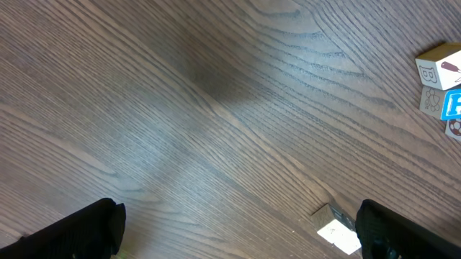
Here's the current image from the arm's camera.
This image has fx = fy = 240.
<question>Exercise: find the lateral displacement from the fingertips to the small cube at pixel (439, 62).</question>
<answer>Right 185 mm</answer>
<question>how about the small cube at pixel (439, 62), up or down from the gripper axis in the gripper cam?</question>
<answer>Up</answer>
<question>Could you estimate how far the spoon-marked cube at pixel (441, 101) is from the fingertips of the gripper?</question>
<answer>~245 mm</answer>
<question>How much farther forward along the tool axis is the small cube at pixel (439, 62) than the fingertips?</question>
<answer>~141 mm</answer>
